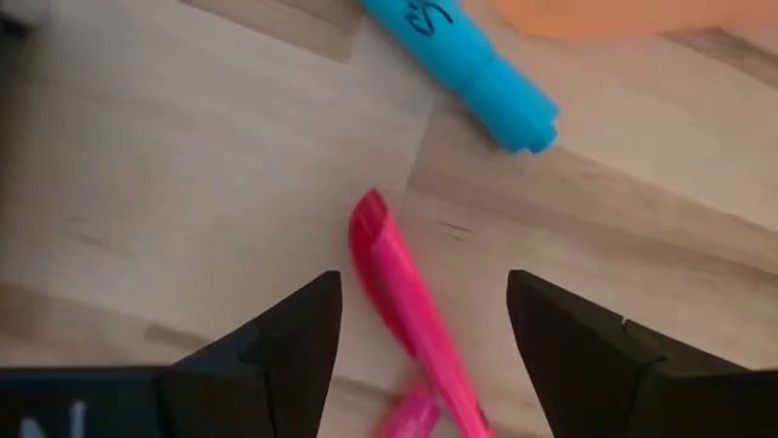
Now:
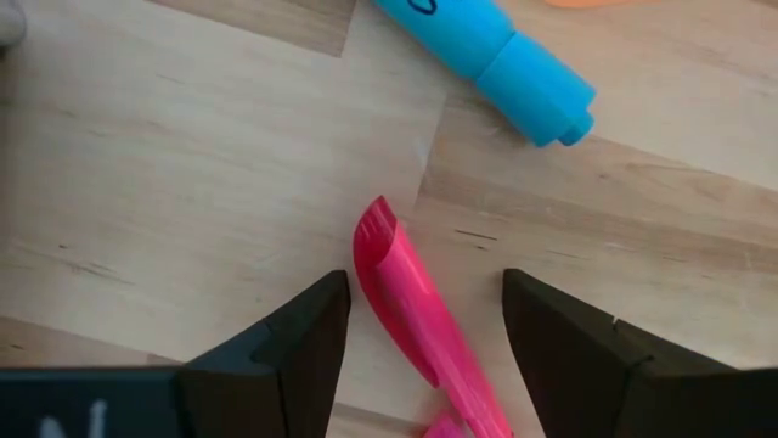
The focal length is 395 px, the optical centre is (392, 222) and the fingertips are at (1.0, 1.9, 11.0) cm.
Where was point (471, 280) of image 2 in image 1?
[449, 265]
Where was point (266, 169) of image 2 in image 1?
[268, 158]
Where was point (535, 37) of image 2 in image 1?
[512, 61]
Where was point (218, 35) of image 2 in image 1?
[232, 35]
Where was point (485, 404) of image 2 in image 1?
[453, 372]
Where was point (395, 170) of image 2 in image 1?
[386, 166]
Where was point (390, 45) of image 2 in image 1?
[390, 56]
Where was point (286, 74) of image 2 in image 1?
[294, 74]
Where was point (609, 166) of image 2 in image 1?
[568, 172]
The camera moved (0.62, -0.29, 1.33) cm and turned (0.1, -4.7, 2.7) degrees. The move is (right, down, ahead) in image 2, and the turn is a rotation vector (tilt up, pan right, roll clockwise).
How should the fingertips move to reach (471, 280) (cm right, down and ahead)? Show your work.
Same point in image 1: (449, 265)
Lens distortion: small
Corrected for the turn = (449, 265) rotated by (-0.1, 4.7, -2.7) degrees = (485, 263)
Disparity in y = 263 - 280 = -17 px
Pixels from centre = 263 - 222 = 41 px
Depth = (focal length * move down - pixels from centre * move ahead) / disparity = (395 * (-0.29) - 41 * 1.33) / (-17) = (-114.55 - 54.53) / (-17) = -169.08 / (-17) = 9.9 cm
Right of the camera = (x - centre x) * depth / focal length = (471 - 392) * 9.9 / 395 = 2.0 cm
Down from the camera = (y - centre y) * depth / focal length = (280 - 222) * 9.9 / 395 = 1.5 cm
Offset = (right, down, depth) - fingertips = (2.0, 1.5, 9.9) - (1.0, 1.9, 11.0) = (1.0, -0.4, -1.1) cm
Between the fingers? yes
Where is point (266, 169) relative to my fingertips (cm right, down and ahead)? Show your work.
Same point in image 1: (268, 158)
Lens distortion: small
Corrected for the turn = (268, 158) rotated by (-0.1, 4.7, -2.7) degrees = (300, 165)
Disparity in x = 300 - 266 = 34 px
Pixels from centre = 300 - 392 = -92 px
Depth = (focal length * move right - pixels from centre * move ahead) / disparity = (395 * 0.62 - (-92) * 1.33) / 34 = (244.9 - (-122.36)) / 34 = 367.26 / 34 = 10.8 cm
Right of the camera = (x - centre x) * depth / focal length = (266 - 392) * 10.8 / 395 = -3.4 cm
Down from the camera = (y - centre y) * depth / focal length = (169 - 222) * 10.8 / 395 = -1.4 cm
Offset = (right, down, depth) - fingertips = (-3.4, -1.4, 10.8) - (1.0, 1.9, 11.0) = (-4.4, -3.3, -0.2) cm
Between the fingers? no
